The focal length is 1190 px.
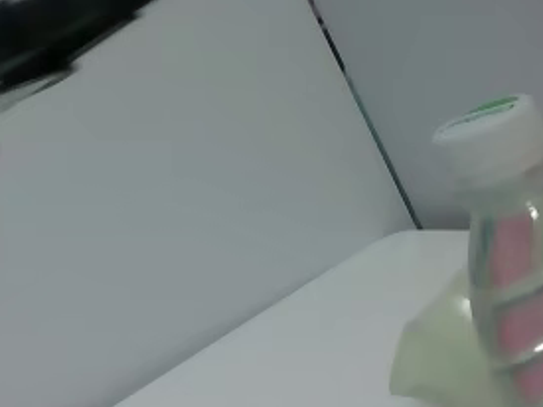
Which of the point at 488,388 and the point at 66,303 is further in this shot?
the point at 66,303

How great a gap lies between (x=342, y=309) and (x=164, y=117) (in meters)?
0.20

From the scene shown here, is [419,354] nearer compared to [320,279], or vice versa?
[419,354]

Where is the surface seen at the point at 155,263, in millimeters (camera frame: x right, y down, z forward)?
(-89, 46, 919)

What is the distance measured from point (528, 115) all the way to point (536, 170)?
1.6 cm

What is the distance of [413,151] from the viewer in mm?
951

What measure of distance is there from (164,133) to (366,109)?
17.2 centimetres

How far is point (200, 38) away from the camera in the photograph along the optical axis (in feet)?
3.05

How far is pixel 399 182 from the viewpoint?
0.99 m

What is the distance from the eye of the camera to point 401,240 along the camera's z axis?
3.166 feet

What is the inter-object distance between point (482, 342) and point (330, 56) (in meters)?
0.61

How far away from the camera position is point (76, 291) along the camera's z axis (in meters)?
0.90

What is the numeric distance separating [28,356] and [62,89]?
0.20 metres

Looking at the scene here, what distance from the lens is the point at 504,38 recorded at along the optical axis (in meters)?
0.78

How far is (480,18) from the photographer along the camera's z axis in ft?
2.58

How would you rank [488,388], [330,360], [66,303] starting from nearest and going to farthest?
1. [488,388]
2. [330,360]
3. [66,303]

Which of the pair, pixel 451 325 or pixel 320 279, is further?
pixel 320 279

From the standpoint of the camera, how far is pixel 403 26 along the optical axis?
871 millimetres

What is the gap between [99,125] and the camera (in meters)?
0.90

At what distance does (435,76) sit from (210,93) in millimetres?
179

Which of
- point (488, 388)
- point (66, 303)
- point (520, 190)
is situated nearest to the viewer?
point (520, 190)

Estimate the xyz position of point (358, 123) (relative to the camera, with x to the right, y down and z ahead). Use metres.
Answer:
(0.071, -0.066, 0.983)

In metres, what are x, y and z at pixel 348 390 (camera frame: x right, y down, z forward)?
(0.045, 0.109, 0.719)
